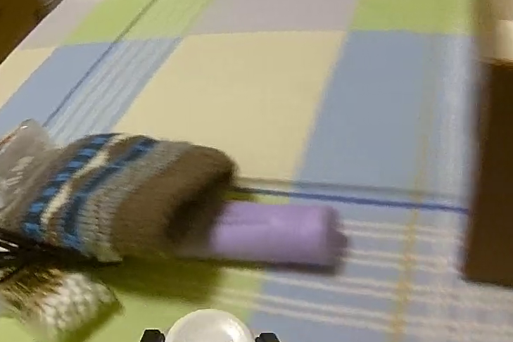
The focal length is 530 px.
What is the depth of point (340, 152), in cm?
30.5
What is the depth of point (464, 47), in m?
0.340
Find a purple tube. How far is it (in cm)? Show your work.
Location: (247, 231)
Opposite edges: (209, 230), (344, 237)
Span in pixels = √((344 - 209)² + (237 - 230)²) = 135 px
True span ≈ 6.7 cm
Depth = focal length × true span / span in pixels = 530 × 6.7 / 135 = 26.3 cm
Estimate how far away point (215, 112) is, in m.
0.363
